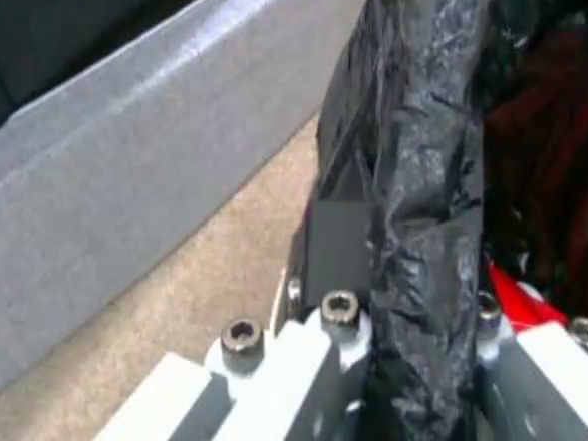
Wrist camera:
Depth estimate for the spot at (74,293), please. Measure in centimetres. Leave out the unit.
48.5
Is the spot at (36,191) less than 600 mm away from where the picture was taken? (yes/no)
Yes.
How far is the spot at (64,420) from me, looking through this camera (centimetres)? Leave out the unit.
47.7
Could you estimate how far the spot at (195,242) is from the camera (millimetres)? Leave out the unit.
568
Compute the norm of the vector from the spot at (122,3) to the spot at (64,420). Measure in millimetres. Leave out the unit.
291
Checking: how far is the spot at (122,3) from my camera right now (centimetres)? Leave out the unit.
41.6
